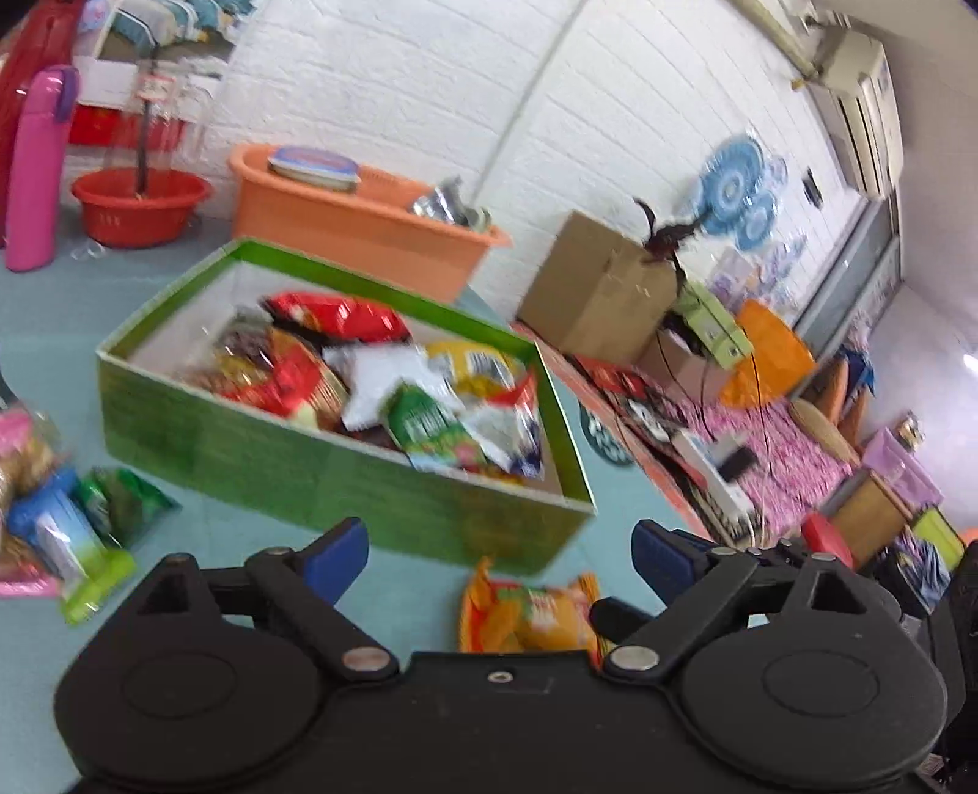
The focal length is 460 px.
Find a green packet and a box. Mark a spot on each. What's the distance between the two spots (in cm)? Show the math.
Green packet: pixel (429, 433), depth ≈ 22.6 cm
Box: pixel (236, 453), depth ≈ 19.1 cm
Gap in the image plane ≈ 9.1 cm
Depth gap = 22.6 - 19.1 = 3.5 cm
Total distance = √(gap in the image plane² + depth gap²) = √(9.1² + 3.5²) = 9.7 cm
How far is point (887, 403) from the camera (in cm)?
249.3
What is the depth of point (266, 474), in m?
0.20
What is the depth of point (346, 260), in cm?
40.6
